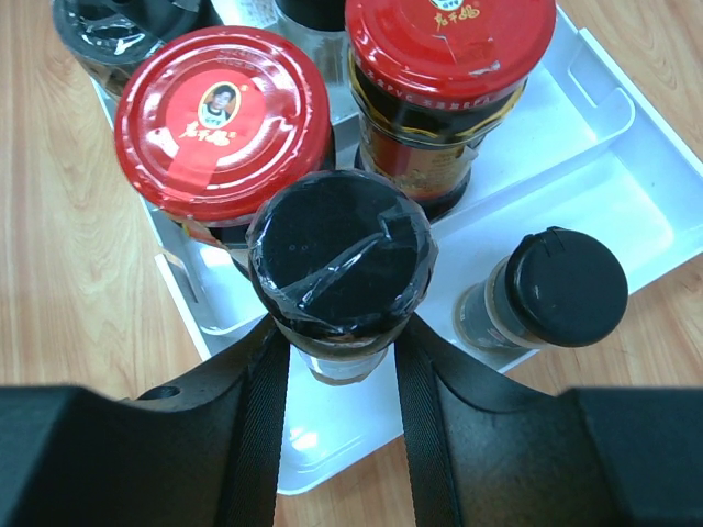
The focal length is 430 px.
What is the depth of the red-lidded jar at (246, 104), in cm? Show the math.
Actual size ≈ 6.3 cm
Opposite edges: (155, 204), (298, 49)
Size in the image = sqrt((298 - 155)^2 + (204 - 49)^2) = 211 px
Distance from the camera = focal length * actual size / size in the image = 430 * 6.3 / 211 = 12.8 cm
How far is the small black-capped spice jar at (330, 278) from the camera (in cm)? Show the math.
Actual size ≈ 3.9 cm
Opposite edges: (275, 319), (422, 212)
Size in the image = sqrt((422 - 275)^2 + (319 - 212)^2) = 182 px
Distance from the camera = focal length * actual size / size in the image = 430 * 3.9 / 182 = 9.2 cm
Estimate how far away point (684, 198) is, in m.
0.23
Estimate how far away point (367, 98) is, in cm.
15.2
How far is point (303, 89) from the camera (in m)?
0.12
